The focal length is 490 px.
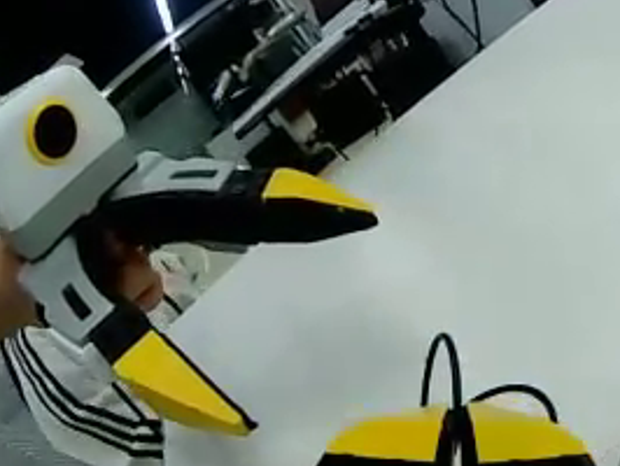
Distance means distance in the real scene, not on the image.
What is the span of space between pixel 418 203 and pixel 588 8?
1.003 feet

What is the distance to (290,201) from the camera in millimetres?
200

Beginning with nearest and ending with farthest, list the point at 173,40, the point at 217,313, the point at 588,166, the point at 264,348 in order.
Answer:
the point at 588,166, the point at 264,348, the point at 217,313, the point at 173,40

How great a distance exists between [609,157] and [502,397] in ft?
0.45

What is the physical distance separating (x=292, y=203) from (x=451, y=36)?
6.699 ft

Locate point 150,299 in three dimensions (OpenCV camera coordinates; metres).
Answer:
(-0.092, 0.038, 0.271)

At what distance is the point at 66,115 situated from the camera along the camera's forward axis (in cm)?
19.5

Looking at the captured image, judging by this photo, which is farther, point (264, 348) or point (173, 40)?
point (173, 40)

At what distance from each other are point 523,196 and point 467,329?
8.8 centimetres

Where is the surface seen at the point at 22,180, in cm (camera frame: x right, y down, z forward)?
(-12.3, -1.7, 18.2)

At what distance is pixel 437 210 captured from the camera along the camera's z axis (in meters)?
0.30

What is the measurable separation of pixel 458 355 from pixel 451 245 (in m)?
0.08

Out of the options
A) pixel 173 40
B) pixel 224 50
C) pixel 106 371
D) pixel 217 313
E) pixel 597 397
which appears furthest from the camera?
pixel 173 40

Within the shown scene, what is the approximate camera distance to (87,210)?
0.705 feet

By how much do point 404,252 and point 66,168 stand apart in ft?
0.62

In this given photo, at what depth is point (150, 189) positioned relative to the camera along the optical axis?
0.731 feet

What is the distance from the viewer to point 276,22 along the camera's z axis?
3965 millimetres

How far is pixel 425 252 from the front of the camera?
0.27 metres

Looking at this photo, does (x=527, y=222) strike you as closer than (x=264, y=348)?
Yes

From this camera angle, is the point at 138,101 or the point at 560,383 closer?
the point at 560,383

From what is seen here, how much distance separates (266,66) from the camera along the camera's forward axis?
369.3cm

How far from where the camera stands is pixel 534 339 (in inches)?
6.45

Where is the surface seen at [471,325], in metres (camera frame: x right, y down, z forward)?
(0.066, 0.039, 0.196)
